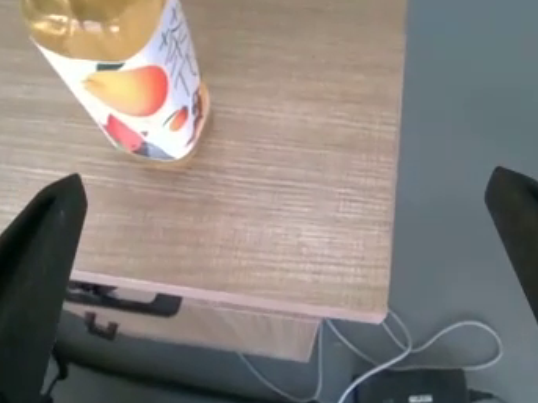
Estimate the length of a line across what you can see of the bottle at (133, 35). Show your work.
Real size ≈ 6.4 cm
Edge pixels: (50, 60), (185, 20)
Size in pixels = √((185 − 50)² + (60 − 20)²) = 141 px
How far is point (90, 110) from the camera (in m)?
0.265
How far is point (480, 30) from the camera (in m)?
1.232
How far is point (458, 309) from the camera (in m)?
1.018
